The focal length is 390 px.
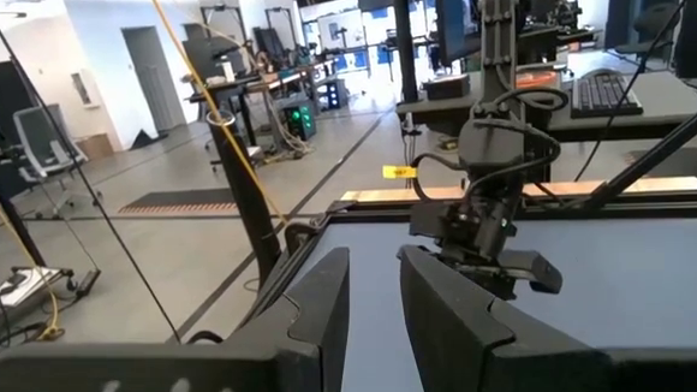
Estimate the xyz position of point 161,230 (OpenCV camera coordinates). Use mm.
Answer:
(-1509, 277, 3098)

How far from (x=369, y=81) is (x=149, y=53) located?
332.2 cm

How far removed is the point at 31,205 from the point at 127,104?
2.152 m

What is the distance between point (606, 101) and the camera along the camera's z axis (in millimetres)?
1033

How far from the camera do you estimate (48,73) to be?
528.0 centimetres

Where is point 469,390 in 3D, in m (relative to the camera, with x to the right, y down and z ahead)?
(0.020, 0.033, 0.065)

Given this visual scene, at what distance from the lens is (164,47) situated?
229.56 inches

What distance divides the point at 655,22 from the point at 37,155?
5.736m

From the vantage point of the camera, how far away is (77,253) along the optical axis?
2996 millimetres

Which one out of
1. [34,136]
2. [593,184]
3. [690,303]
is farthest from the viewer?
[34,136]

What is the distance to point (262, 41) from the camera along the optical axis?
183.44 inches

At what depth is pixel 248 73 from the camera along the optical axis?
4189mm

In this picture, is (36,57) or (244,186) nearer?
(244,186)

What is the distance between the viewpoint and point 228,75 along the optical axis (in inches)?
147.88

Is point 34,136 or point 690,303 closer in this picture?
point 690,303

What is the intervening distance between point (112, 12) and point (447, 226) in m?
6.588

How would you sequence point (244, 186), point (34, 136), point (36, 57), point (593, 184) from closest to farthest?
1. point (593, 184)
2. point (244, 186)
3. point (34, 136)
4. point (36, 57)

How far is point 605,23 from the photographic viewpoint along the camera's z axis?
3999 millimetres

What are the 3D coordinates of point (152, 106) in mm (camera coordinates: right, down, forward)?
(-3018, -1373, 5914)

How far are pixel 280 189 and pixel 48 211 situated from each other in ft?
8.427

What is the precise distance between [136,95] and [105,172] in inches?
54.10

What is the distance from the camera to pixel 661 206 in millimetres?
673

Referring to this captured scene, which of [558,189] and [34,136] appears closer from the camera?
[558,189]
